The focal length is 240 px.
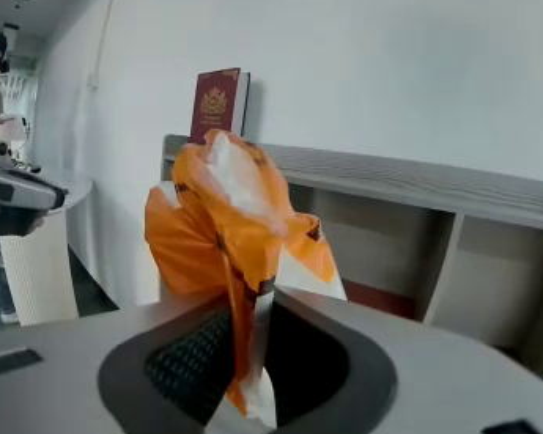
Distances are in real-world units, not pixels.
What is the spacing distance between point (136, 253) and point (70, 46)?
2.11 meters

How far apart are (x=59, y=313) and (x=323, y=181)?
1.25 metres

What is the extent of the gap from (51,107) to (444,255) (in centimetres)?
318.4

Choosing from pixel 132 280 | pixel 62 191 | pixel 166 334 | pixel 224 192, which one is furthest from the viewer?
pixel 132 280

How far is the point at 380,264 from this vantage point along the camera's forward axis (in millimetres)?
474

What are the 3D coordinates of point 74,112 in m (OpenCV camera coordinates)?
(-1.426, -0.705, 1.280)

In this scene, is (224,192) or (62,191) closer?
(224,192)

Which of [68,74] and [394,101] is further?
[68,74]

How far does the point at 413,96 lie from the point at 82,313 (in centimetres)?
181.4

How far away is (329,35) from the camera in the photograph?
0.42 metres

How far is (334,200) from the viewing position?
49.7cm

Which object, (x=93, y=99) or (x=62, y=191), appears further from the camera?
(x=93, y=99)

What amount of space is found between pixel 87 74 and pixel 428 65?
1.81m

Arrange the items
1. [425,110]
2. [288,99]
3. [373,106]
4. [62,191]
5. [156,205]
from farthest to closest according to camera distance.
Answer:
1. [288,99]
2. [373,106]
3. [425,110]
4. [62,191]
5. [156,205]

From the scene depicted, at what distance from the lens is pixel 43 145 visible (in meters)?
2.04

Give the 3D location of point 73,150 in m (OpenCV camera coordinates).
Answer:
(-1.431, -0.431, 1.341)

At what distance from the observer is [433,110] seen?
1.187ft

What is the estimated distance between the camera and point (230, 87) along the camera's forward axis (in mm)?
484

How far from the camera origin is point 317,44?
437 millimetres

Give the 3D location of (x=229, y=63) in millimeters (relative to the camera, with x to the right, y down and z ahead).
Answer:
(-116, -423, 563)

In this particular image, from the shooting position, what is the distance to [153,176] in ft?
2.67

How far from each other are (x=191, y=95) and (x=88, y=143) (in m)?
0.99

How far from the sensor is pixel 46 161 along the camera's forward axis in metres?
1.94
